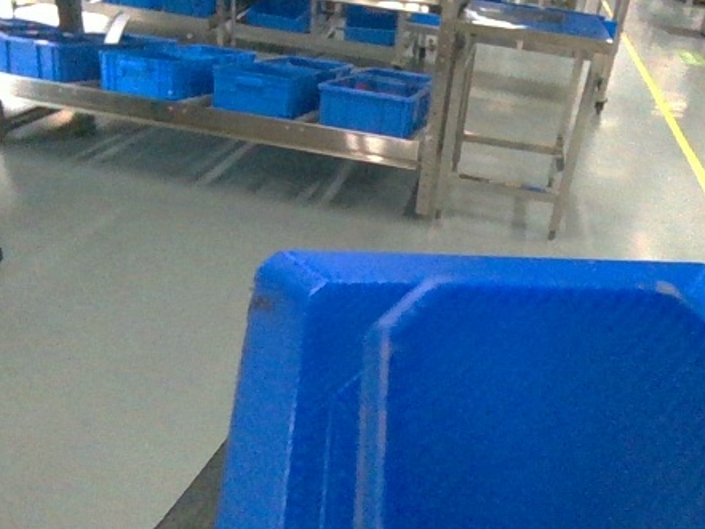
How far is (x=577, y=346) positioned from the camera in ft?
0.20

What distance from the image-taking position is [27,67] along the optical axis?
8.438ft

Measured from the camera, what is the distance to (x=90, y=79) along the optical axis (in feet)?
8.62

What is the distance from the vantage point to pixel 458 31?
2.21 meters

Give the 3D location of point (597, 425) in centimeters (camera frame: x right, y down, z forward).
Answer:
(2.4, 1.6, 6.3)

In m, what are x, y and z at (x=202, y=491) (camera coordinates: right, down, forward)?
(-0.017, 0.026, 0.074)

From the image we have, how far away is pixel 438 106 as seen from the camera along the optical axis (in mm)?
2348

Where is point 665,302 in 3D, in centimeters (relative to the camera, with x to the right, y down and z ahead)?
(3.0, 0.4, 6.0)

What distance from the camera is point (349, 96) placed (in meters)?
2.31

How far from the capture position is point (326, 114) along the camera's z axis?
235.9 centimetres

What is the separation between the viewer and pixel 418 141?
90.90 inches

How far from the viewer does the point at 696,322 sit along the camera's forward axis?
0.06 meters
